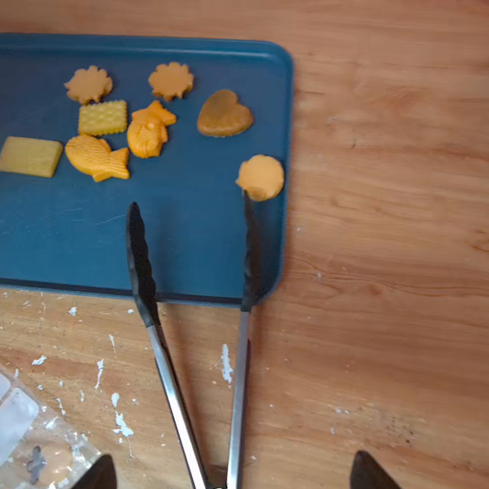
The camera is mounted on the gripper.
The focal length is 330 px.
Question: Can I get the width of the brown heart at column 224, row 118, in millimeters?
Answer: 45 millimeters.

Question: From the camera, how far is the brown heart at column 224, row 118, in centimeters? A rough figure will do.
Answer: 31 centimeters.

